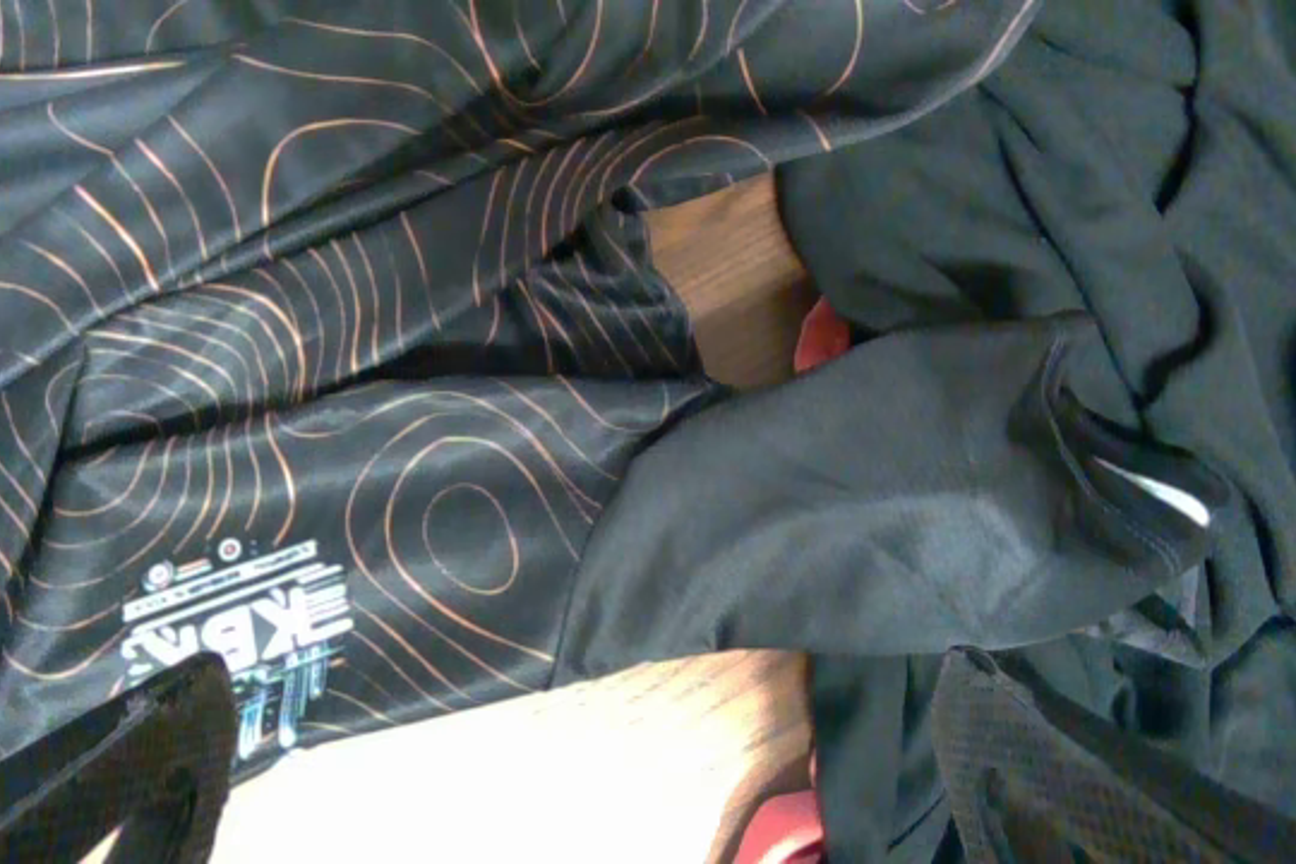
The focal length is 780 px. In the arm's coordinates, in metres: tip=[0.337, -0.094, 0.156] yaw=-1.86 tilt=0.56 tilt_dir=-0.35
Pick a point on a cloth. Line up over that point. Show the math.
Cloth: pixel (258, 370)
Going straight down, the gripper lands at: (561, 598)
Gap right in the picture ~ -0.102 m
Gap up in the picture ~ 0.074 m
Picture right, in the arm's axes = (cos(yaw), sin(yaw)) = (cos(-1.86), sin(-1.86)) = (-0.285, -0.958)
Picture up, in the arm's axes = (-sin(yaw), cos(yaw)) = (0.958, -0.285)
Move = gap right * picture right + gap up * picture up = -0.102 * (-0.285, -0.958) + 0.074 * (0.958, -0.285) = (0.100, 0.077) m
Goal = tip + move = (0.337, -0.094) + (0.100, 0.077) = (0.437, -0.017) m
Distance to move = sqrt(0.100**2 + 0.077**2) = 0.126 m
Lined up already (within 0.02 m)? 0.126 >= 0.02, so no
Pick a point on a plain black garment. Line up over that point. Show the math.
Plain black garment: pixel (1122, 188)
Going straight down, the gripper lands at: (561, 598)
Gap right in the picture ~ 0.186 m
Gap up in the picture ~ 0.137 m
Picture right, in the arm's axes = (cos(yaw), sin(yaw)) = (cos(-1.86), sin(-1.86)) = (-0.285, -0.958)
Picture up, in the arm's axes = (-sin(yaw), cos(yaw)) = (0.958, -0.285)
Move = gap right * picture right + gap up * picture up = 0.186 * (-0.285, -0.958) + 0.137 * (0.958, -0.285) = (0.078, -0.217) m
Goal = tip + move = (0.337, -0.094) + (0.078, -0.217) = (0.415, -0.311) m
Distance to move = sqrt(0.078**2 + (-0.217)**2) = 0.231 m
Lined up already (within 0.02 m)? 0.231 >= 0.02, so no
